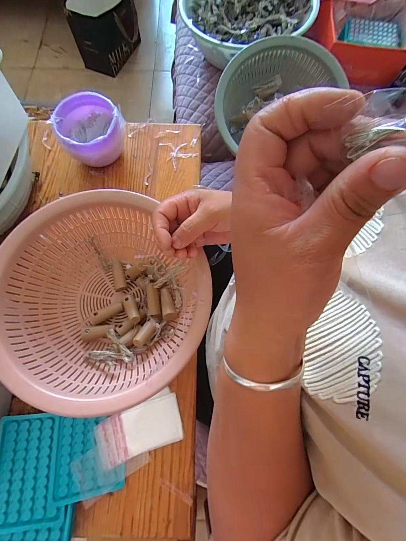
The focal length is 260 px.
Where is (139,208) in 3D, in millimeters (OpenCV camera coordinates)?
(-94, -93, 383)

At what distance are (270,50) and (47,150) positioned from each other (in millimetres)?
506

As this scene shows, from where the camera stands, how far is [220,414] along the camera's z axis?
22.0 cm

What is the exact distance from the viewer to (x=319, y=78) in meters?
0.563

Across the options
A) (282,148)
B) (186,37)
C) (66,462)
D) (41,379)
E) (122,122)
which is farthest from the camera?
(186,37)

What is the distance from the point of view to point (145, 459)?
1.341ft

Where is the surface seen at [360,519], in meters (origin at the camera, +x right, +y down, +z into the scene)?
(0.087, 0.137, 0.156)

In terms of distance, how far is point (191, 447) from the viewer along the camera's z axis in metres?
0.415

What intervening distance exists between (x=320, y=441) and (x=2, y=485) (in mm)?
421

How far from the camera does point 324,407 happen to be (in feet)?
0.640

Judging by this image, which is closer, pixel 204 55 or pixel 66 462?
pixel 66 462

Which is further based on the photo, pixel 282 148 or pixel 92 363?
pixel 92 363

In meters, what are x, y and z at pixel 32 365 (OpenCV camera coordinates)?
(-0.219, 0.120, 0.346)

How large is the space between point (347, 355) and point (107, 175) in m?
0.491

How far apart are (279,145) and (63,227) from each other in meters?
0.371

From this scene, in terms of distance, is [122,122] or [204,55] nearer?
[122,122]

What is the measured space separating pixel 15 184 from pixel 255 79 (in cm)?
55.9

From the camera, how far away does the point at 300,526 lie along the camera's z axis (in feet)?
0.623

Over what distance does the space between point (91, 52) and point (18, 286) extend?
1.265 metres

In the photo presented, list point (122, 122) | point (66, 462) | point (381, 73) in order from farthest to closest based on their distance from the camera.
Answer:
point (381, 73), point (122, 122), point (66, 462)

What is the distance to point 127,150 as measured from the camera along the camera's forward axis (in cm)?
51.2

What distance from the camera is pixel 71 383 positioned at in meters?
0.354

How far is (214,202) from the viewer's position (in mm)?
293
